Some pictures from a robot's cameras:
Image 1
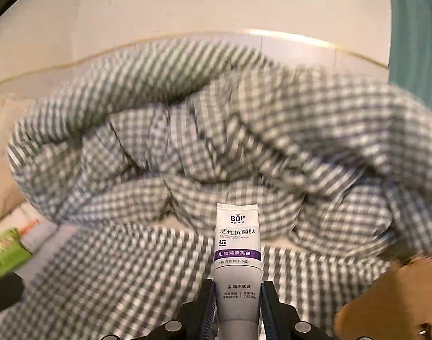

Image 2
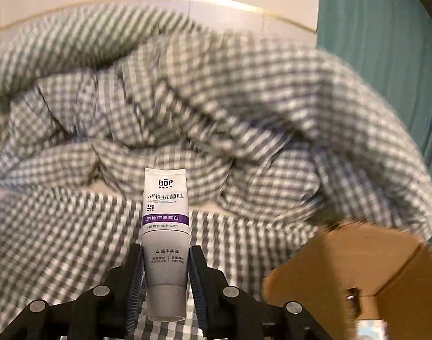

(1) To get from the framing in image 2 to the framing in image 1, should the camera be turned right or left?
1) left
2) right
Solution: 1) left
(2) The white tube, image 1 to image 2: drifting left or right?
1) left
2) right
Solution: 1) left
